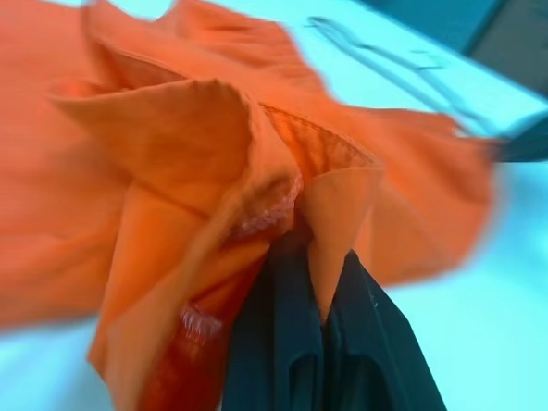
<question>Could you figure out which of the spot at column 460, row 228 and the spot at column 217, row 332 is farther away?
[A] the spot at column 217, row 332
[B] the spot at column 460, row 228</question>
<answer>[B] the spot at column 460, row 228</answer>
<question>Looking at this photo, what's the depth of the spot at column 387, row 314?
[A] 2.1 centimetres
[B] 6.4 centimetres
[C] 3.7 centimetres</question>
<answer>[B] 6.4 centimetres</answer>
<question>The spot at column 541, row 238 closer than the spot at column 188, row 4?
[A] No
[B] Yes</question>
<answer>[B] Yes</answer>
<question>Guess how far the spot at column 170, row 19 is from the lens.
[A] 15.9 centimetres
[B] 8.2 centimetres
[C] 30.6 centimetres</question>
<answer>[C] 30.6 centimetres</answer>
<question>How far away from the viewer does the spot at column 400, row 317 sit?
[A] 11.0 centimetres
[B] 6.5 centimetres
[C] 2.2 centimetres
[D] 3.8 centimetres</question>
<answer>[B] 6.5 centimetres</answer>
